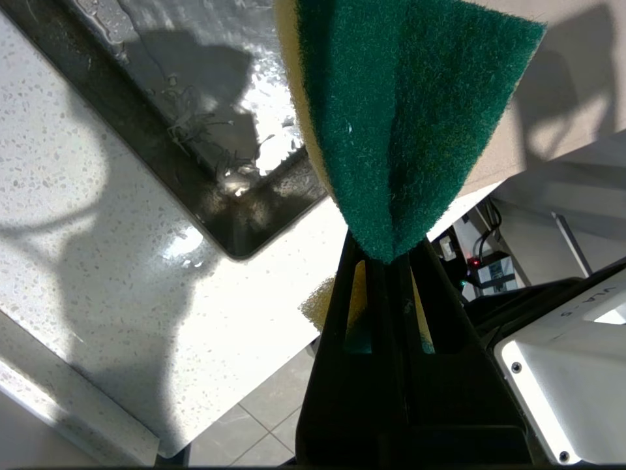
Depth check: is the point at [606, 252] in front of the point at [618, 311] from the camera's point of view? Answer yes or no.
No.

Estimate the distance from the camera to the point at [566, 406]. [cm]
35.1

Distance of the point at [537, 367] from the lens in cm?
37.3

